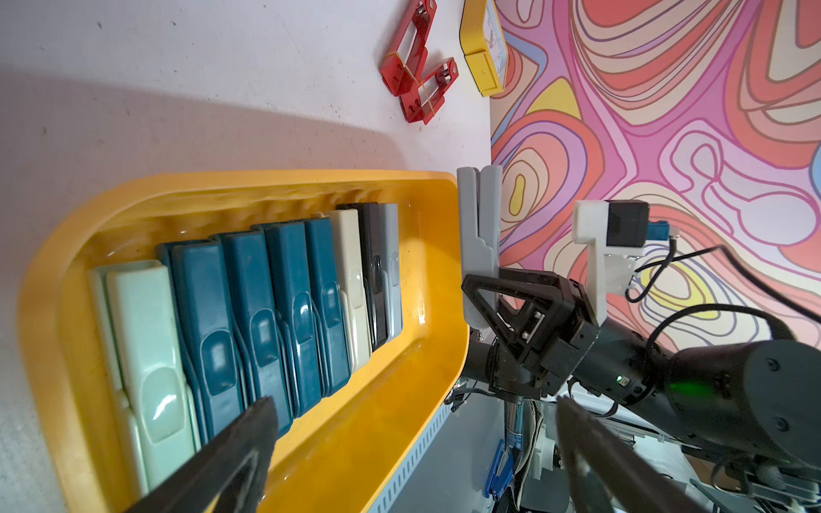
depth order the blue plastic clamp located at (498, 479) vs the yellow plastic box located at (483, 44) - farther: the blue plastic clamp
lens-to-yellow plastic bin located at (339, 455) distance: 259 millimeters
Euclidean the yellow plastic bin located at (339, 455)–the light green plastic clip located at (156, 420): 163 millimeters
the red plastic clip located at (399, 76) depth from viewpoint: 339 millimeters
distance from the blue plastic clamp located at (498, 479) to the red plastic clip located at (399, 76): 874 millimeters
